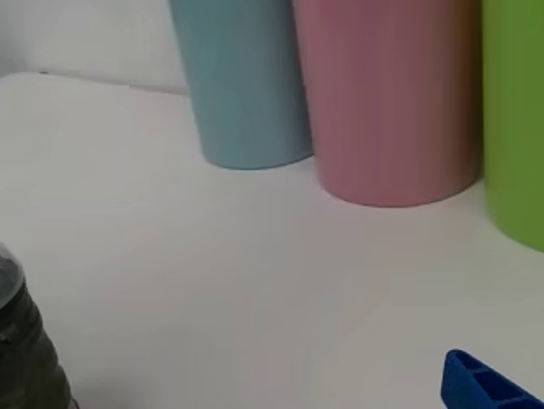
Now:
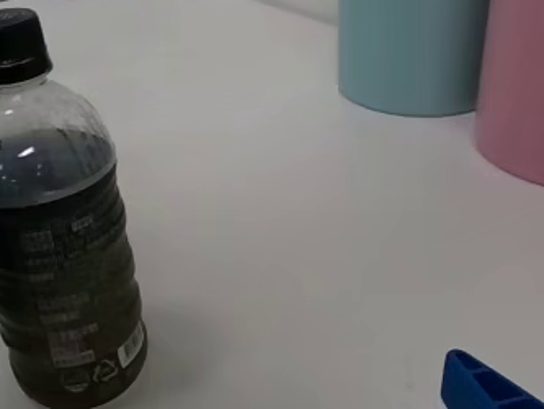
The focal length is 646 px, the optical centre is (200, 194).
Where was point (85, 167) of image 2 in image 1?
[1, 287]
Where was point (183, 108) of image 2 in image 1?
[72, 202]
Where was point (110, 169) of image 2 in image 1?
[21, 284]
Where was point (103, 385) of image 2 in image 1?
out of view
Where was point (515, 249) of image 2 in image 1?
[360, 265]
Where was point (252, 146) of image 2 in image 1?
[138, 224]
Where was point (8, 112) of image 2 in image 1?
out of view
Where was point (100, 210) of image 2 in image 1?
[19, 318]
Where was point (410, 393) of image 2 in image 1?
[296, 401]
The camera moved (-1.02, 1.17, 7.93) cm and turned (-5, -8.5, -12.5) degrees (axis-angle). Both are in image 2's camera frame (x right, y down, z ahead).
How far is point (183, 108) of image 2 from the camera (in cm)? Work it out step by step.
Match in image 1: (72, 202)
Lens distortion: small
Without the rotation = (72, 202) rotated by (5, 8.5, 12.5) degrees = (176, 129)
Disparity in y = 129 − 108 = 21 px
Pixels from centre = 129 − 194 = -65 px
Depth = (focal length × move down − pixels from centre × move ahead) ÷ disparity = (646 × 1.17 − (-65) × 7.93) ÷ 21 = (755.82 − (-515.45)) ÷ 21 = 1271.27 ÷ 21 = 60.5 cm
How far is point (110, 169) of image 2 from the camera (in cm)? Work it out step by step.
Match in image 1: (21, 284)
Lens distortion: small
Without the rotation = (21, 284) rotated by (5, 8.5, 12.5) degrees = (112, 196)
Disparity in y = 196 − 169 = 27 px
Pixels from centre = 196 − 194 = 2 px
Depth = (focal length × move down − pixels from centre × move ahead) ÷ disparity = (646 × 1.17 − 2 × 7.93) ÷ 27 = (755.82 − 15.86) ÷ 27 = 739.96 ÷ 27 = 27.4 cm
